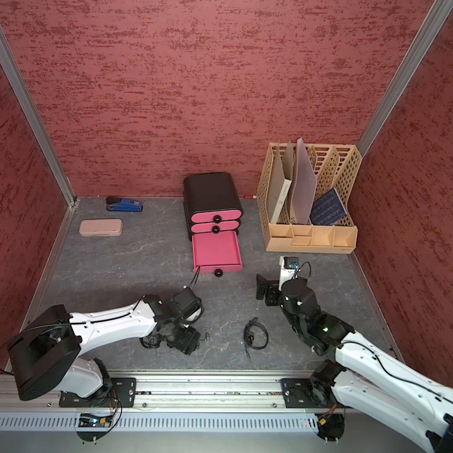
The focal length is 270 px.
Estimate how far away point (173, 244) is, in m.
1.081
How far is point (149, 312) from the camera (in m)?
0.586
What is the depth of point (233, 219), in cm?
98.7
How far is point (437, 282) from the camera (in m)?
0.746
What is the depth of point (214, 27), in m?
0.754
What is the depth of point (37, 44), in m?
0.794
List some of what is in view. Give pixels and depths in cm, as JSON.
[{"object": "beige file organizer", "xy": [303, 190], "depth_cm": 104.0}, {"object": "black drawer cabinet shell", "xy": [213, 191], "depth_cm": 104.8}, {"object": "pink pencil case", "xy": [87, 227], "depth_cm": 110.4}, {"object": "translucent plastic folder", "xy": [303, 188], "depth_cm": 104.9}, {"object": "blue stapler", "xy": [114, 204], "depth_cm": 118.7}, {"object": "dark blue notebook", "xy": [330, 209], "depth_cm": 103.1}]
